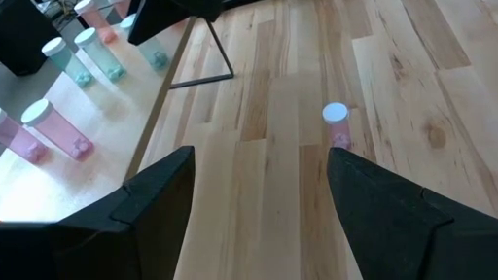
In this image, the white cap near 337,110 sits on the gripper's right.
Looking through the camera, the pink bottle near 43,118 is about 27 cm away.
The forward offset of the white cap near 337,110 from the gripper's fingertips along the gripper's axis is 22 cm.
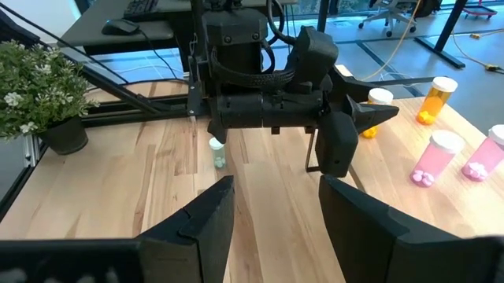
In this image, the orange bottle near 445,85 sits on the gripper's right.
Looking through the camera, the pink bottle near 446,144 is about 24 cm away.
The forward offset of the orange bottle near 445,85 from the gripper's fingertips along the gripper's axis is 23 cm.
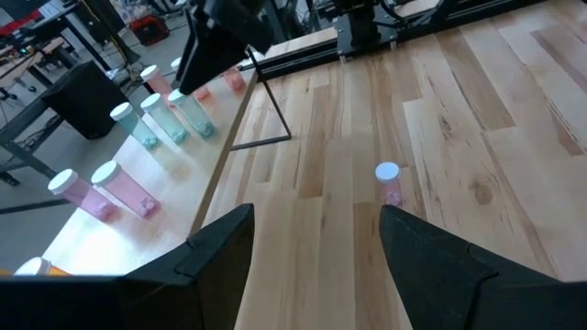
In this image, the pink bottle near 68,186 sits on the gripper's left.
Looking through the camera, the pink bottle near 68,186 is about 30 cm away.
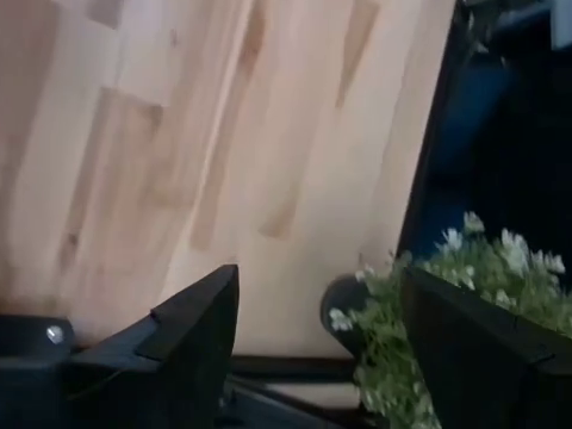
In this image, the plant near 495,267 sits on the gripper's right.
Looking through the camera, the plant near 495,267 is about 25 cm away.
